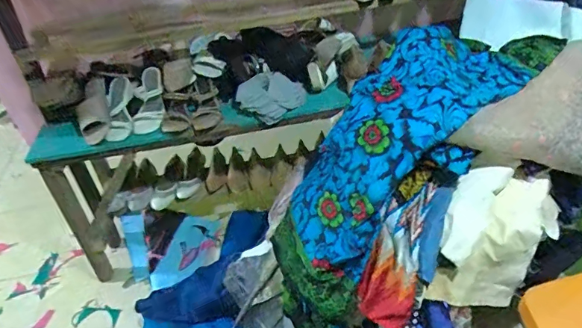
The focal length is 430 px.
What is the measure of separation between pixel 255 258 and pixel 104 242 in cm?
65.9

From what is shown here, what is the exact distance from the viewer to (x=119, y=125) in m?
1.25

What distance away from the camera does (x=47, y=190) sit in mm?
1812

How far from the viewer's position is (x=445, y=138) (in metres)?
0.81

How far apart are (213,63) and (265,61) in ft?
0.53

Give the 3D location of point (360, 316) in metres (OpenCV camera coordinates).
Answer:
(0.166, 0.361, 1.002)

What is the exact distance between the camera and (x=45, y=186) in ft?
5.96

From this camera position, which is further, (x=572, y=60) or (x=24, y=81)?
(x=24, y=81)

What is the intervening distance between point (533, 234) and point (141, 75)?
1.16m

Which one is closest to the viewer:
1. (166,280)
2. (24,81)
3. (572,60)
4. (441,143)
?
(441,143)

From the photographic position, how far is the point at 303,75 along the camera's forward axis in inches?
52.53

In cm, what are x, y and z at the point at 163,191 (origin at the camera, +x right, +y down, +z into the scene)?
(-47.1, 10.3, 159.0)

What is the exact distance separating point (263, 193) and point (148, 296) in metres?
0.57

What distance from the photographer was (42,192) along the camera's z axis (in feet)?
6.01

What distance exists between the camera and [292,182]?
130.6 centimetres

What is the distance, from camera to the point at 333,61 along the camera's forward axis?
1301mm

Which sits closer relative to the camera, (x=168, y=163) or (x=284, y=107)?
(x=284, y=107)

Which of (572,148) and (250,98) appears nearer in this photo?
(572,148)

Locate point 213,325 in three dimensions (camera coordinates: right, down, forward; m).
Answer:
(-0.249, 0.520, 1.372)

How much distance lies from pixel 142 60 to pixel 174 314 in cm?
83.7

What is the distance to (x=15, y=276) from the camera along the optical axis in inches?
65.98

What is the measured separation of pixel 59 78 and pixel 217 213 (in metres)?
0.79

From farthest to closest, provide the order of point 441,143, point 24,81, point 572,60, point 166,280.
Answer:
1. point 166,280
2. point 24,81
3. point 572,60
4. point 441,143
